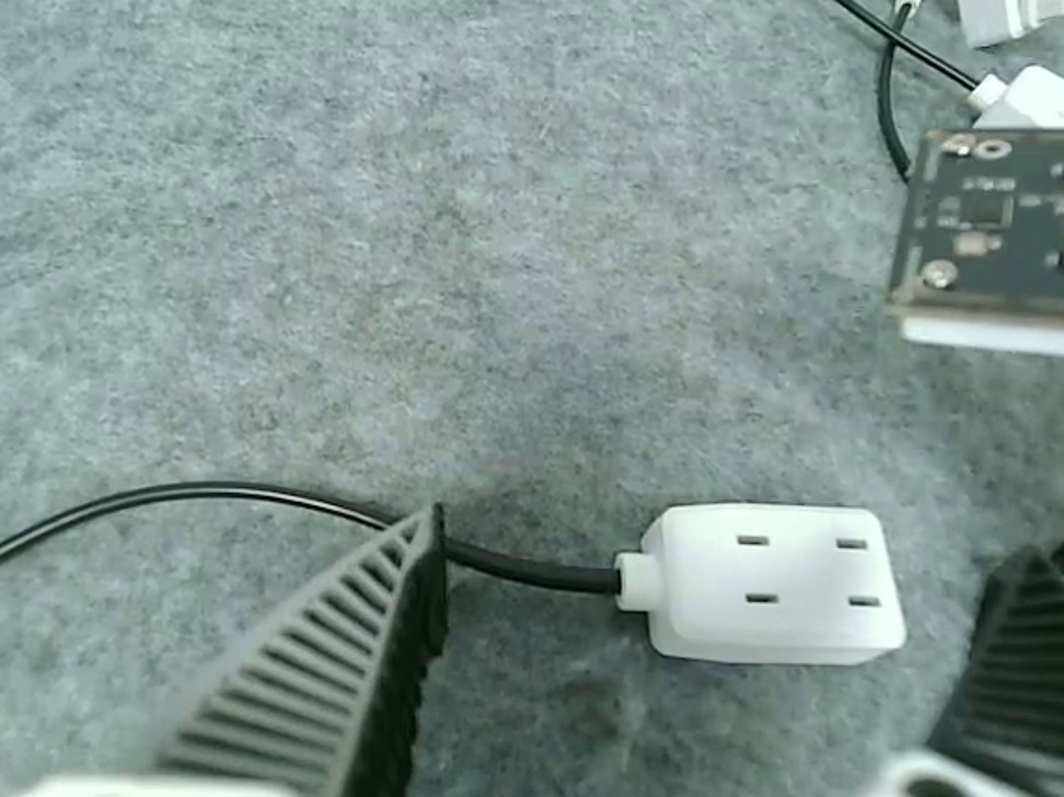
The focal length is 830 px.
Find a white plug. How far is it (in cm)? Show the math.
Location: (736, 584)
Edges: (622, 580), (893, 586)
Size in the image = √((893 − 622)² + (586 − 580)²) = 271 px
Physical size ≈ 5.6 cm
Depth = focal length × physical size ÷ size in the image = 830 × 5.6 ÷ 271 = 17.2 cm
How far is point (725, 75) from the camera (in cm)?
27.1
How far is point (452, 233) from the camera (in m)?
0.220
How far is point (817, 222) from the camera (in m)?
0.246
